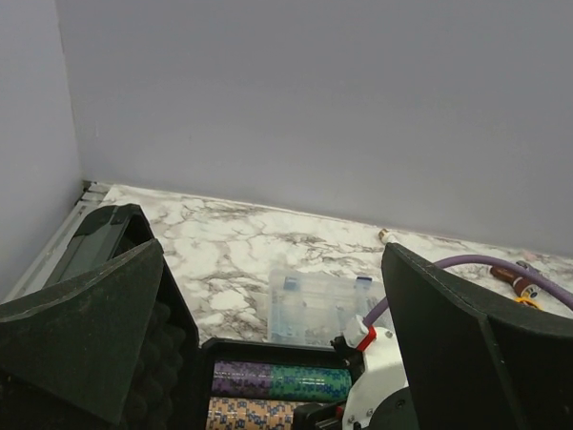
how far forward along the approach axis is the black case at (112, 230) relative to the finger tips
[centimetres] No need to be exact.
Roughly 10 centimetres ahead of the tips.

Does the end effector have to travel left to line up with the black case?
yes

